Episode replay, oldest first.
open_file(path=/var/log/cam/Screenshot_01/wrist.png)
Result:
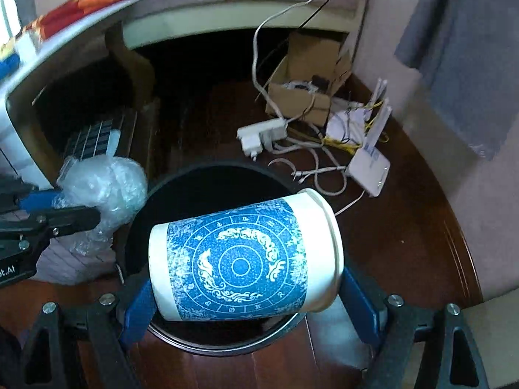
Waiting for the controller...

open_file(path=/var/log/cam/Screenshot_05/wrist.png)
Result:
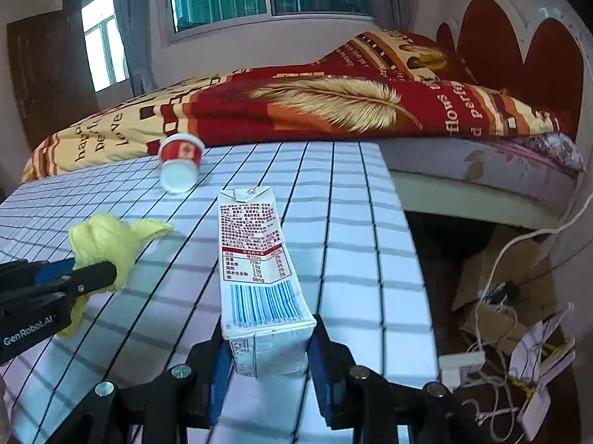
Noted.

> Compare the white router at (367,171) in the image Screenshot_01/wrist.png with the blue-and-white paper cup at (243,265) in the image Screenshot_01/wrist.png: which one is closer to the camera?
the blue-and-white paper cup
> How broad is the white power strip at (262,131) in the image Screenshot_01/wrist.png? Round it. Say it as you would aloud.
eight centimetres
